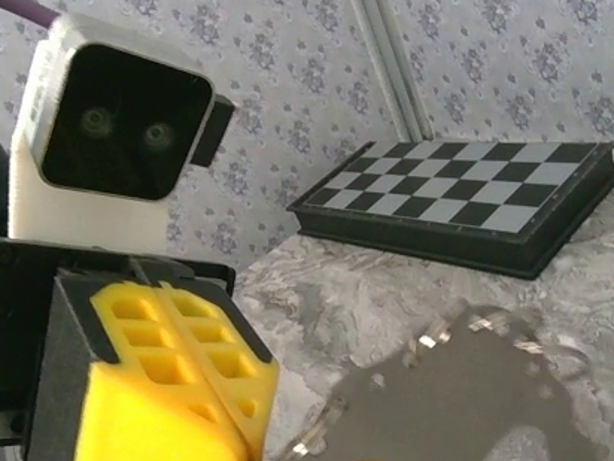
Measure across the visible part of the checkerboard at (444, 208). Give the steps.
Real span ≈ 36.4 cm
Opposite edges: (291, 206), (590, 210)
Span in the image = √((590 - 291)² + (210 - 206)²) = 299 px
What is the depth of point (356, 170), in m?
0.805
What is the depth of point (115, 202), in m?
0.178
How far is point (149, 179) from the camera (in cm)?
17.9
